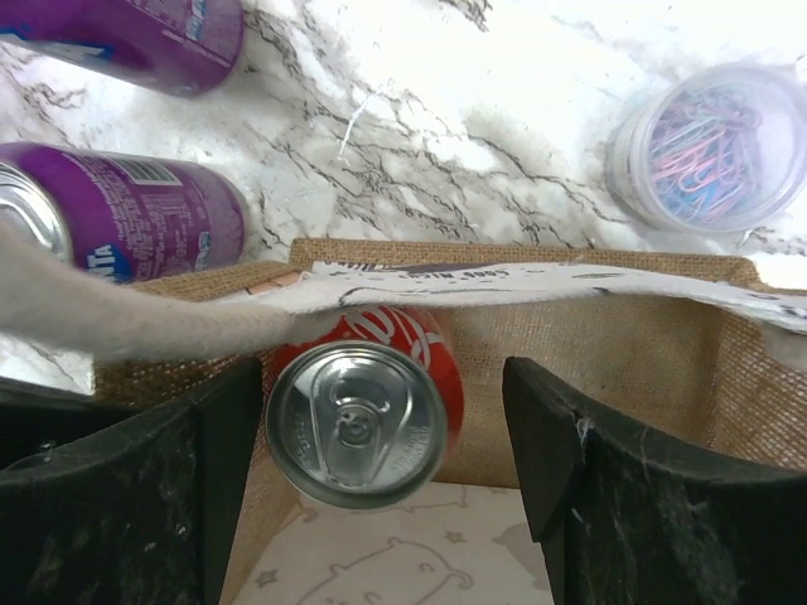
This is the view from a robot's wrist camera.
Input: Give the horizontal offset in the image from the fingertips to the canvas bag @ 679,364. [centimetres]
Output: right by 14.1
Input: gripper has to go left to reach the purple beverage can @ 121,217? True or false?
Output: True.
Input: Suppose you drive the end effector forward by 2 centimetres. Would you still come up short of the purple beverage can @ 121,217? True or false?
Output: True.
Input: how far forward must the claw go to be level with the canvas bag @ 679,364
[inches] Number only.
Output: 1.9
